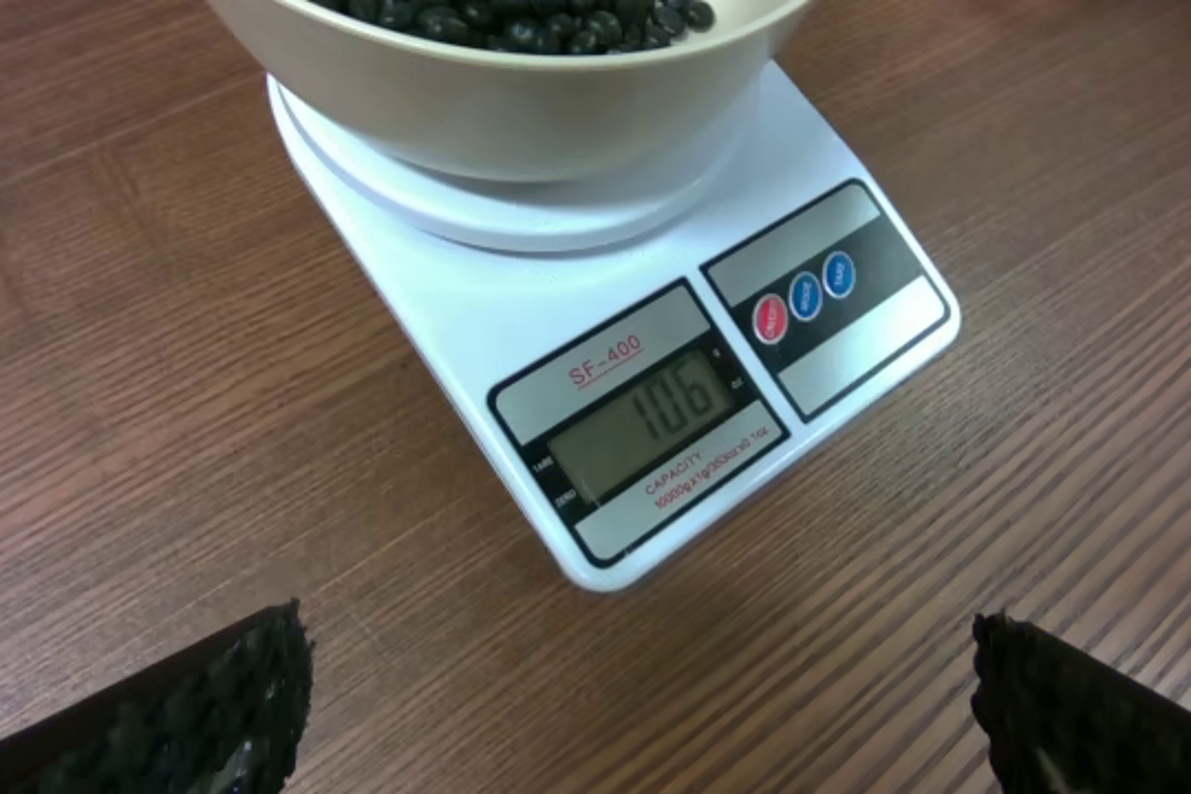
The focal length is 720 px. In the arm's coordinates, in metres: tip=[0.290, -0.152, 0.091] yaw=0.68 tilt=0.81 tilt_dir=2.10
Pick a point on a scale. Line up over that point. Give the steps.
Scale: pixel (680, 351)
Spot straight below the gripper: (590, 653)
Offset right in the image ~ 0.021 m
Offset up in the image ~ 0.081 m
Image right, in the arm's axes = (cos(yaw), sin(yaw)) = (cos(0.68), sin(0.68)) = (0.778, 0.629)
Image up, in the arm's axes = (-sin(yaw), cos(yaw)) = (-0.629, 0.778)
Move = offset right * image right + offset up * image up = 0.021 * (0.778, 0.629) + 0.081 * (-0.629, 0.778) = (-0.035, 0.076) m
Goal = tip + move = (0.290, -0.152) + (-0.035, 0.076) = (0.255, -0.076) m
Length of the move = sqrt((-0.035)**2 + 0.076**2) = 0.084 m
Lined up to begin with (within 0.02 m)? 0.084 >= 0.02, so no
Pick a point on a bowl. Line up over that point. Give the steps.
Bowl: pixel (503, 100)
Spot straight below the gripper: (590, 653)
Offset right in the image ~ -0.028 m
Offset up in the image ~ 0.096 m
Image right, in the arm's axes = (cos(yaw), sin(yaw)) = (cos(0.68), sin(0.68)) = (0.778, 0.629)
Image up, in the arm's axes = (-sin(yaw), cos(yaw)) = (-0.629, 0.778)
Move = offset right * image right + offset up * image up = -0.028 * (0.778, 0.629) + 0.096 * (-0.629, 0.778) = (-0.082, 0.057) m
Goal = tip + move = (0.290, -0.152) + (-0.082, 0.057) = (0.208, -0.095) m
Length of the move = sqrt((-0.082)**2 + 0.057**2) = 0.100 m
Lined up to begin with (within 0.02 m)? 0.100 >= 0.02, so no
